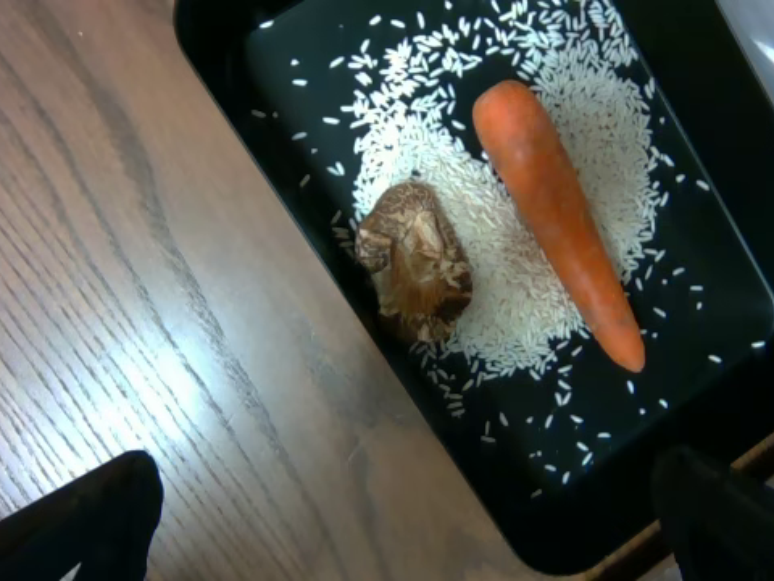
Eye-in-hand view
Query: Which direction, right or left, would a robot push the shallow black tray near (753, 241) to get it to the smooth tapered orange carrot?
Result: Left.
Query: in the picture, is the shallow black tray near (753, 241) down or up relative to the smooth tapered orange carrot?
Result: Down.
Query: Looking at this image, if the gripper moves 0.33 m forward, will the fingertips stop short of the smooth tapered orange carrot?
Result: No.
